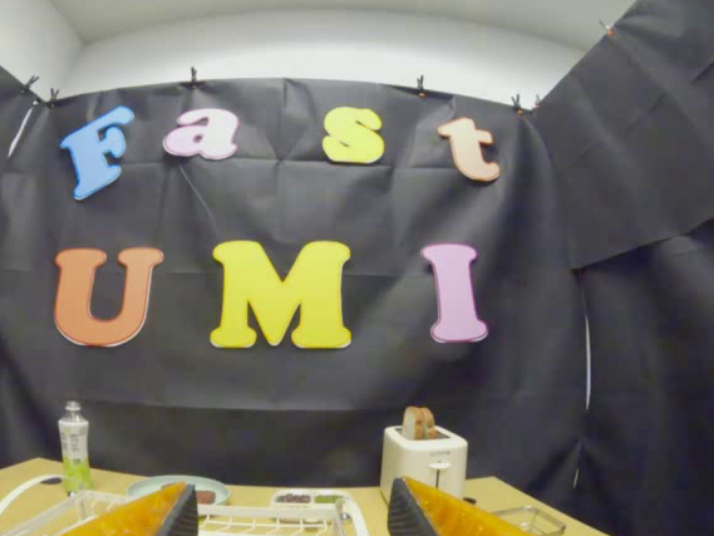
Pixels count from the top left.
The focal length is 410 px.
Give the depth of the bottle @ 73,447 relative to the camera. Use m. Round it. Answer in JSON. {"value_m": 0.53}
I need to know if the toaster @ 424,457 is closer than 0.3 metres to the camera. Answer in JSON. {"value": false}
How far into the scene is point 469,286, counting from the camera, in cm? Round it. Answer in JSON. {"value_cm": 112}
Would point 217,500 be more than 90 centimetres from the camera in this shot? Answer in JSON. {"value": false}
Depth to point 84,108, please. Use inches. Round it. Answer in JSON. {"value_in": 42}
